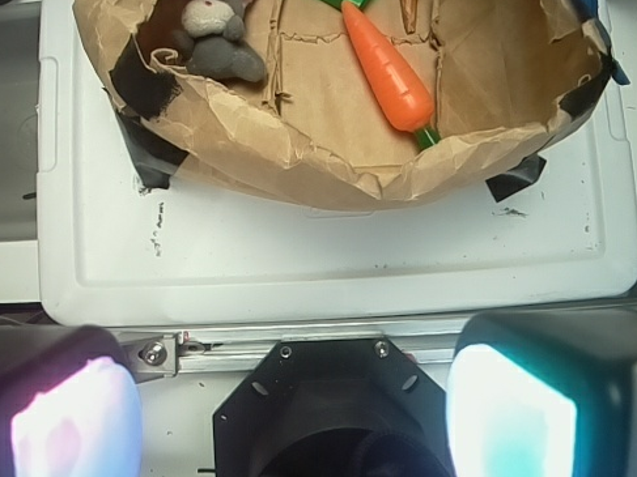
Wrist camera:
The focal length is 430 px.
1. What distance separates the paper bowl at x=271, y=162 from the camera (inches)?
6.7 inches
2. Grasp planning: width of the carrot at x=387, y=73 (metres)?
0.026 metres
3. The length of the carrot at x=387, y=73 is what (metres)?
0.098 metres
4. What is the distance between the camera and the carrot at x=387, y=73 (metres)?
0.266 metres
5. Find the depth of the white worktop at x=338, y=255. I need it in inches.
11.1 inches
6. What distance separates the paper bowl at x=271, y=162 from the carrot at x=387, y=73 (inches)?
5.3 inches
